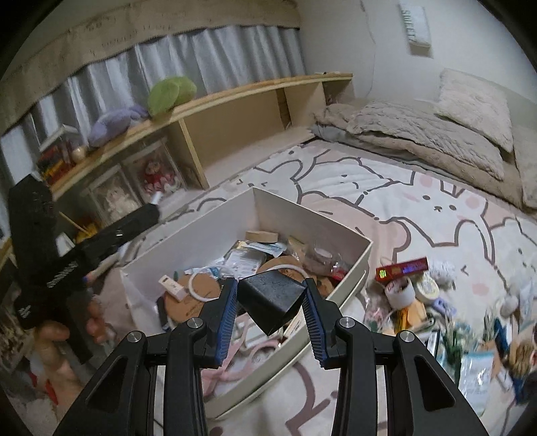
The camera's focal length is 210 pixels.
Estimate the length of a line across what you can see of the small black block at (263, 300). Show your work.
Actual size ≈ 3.4 cm
Edge pixels: (249, 314), (290, 277)
Size in the image = sqrt((290 - 249)^2 + (314 - 277)^2) = 55 px
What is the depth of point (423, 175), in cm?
52.1
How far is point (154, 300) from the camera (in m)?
0.346
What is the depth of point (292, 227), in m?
0.388
